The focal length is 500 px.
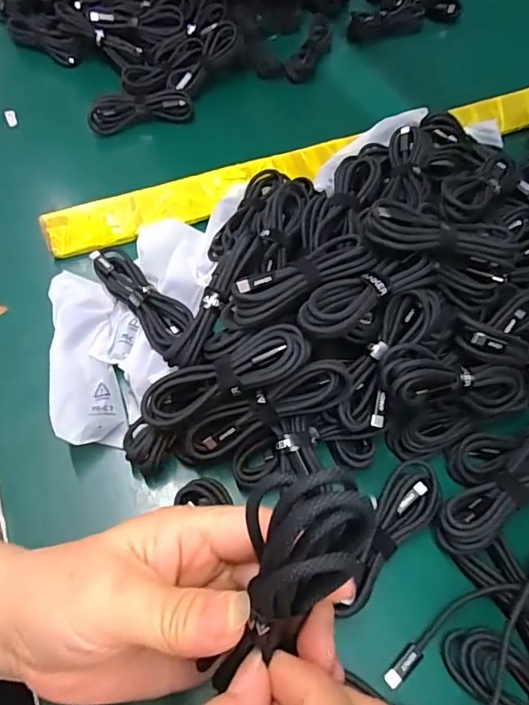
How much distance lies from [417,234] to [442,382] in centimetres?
9.8

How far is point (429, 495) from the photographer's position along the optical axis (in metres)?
0.325

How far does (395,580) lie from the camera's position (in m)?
0.326

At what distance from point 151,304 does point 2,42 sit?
0.512 m

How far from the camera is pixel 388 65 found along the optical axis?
654mm

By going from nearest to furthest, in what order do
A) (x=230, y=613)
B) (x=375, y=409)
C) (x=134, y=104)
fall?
(x=230, y=613)
(x=375, y=409)
(x=134, y=104)

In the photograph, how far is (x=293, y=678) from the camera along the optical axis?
155 mm

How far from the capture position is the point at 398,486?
33.1cm

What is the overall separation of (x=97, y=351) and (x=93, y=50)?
17.10 inches

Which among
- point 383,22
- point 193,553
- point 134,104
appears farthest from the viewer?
point 383,22

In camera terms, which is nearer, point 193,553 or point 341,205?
point 193,553

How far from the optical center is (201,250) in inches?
16.78

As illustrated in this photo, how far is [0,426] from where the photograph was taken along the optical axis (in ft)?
1.228

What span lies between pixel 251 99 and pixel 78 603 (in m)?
0.594

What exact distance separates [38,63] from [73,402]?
507mm

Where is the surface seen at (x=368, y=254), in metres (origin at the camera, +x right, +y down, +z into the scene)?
(0.070, -0.066, 0.335)

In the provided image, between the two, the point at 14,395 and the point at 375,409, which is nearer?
the point at 375,409

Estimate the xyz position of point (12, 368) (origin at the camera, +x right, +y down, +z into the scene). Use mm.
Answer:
(-200, 13, 394)

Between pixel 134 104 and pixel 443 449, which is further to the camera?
pixel 134 104

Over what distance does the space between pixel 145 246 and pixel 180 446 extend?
0.194 m

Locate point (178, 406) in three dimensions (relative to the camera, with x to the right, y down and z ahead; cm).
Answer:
(-5.7, 3.6, 32.5)

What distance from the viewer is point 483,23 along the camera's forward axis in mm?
701

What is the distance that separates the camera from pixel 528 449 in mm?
333
